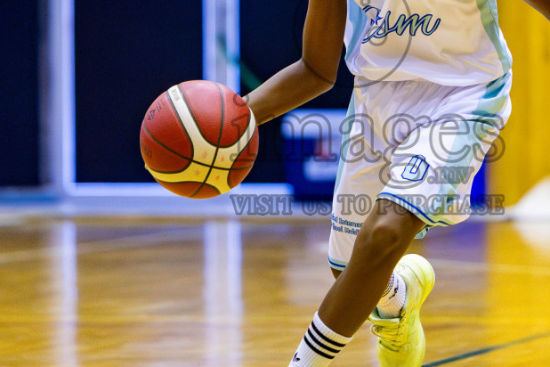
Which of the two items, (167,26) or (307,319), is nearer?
(307,319)

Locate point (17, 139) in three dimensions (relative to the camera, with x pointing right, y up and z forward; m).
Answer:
(-2.07, 0.36, 24.79)

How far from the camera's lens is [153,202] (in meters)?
24.1

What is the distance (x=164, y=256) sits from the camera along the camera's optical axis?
1680 cm

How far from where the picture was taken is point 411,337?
7.74m

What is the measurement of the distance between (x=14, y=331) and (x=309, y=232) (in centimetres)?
818

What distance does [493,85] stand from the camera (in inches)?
293

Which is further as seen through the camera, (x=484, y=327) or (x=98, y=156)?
(x=98, y=156)

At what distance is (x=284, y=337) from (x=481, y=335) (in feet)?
2.30

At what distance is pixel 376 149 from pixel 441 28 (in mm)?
343

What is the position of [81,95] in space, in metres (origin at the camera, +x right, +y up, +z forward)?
(-1.56, 0.71, 24.72)

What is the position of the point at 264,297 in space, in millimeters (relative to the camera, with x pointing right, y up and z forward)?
(-43, -480, 13031)

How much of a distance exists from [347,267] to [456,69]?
721 mm

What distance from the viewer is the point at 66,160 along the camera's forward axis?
2479 cm

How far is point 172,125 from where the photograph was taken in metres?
7.53

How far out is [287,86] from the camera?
783 centimetres

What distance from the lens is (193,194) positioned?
773cm

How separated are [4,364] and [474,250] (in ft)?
25.0

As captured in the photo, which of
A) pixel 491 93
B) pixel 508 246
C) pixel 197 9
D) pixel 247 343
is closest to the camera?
pixel 491 93

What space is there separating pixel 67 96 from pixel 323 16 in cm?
1696

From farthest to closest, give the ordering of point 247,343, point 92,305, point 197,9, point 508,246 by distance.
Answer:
1. point 197,9
2. point 508,246
3. point 92,305
4. point 247,343

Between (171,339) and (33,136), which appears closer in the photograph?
(171,339)

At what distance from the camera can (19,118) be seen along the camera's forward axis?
81.3ft
